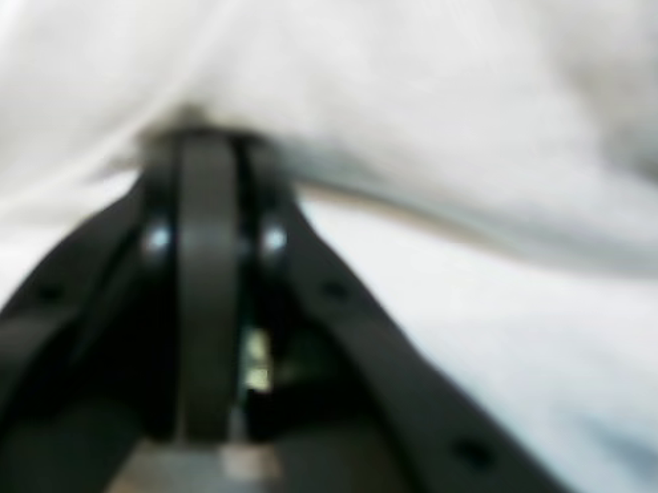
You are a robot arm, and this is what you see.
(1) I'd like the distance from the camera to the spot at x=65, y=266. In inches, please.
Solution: The camera is 3.4 inches from the spot at x=65, y=266.
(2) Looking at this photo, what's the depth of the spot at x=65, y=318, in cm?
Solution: Roughly 7.8 centimeters from the viewpoint.
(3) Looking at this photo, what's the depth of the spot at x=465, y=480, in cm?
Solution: About 6.4 centimeters from the camera.
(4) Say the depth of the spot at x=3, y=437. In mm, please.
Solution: The camera is 63 millimeters from the spot at x=3, y=437.
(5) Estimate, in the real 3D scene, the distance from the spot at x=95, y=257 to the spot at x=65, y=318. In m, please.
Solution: 0.013 meters
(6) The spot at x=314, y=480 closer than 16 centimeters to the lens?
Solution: yes
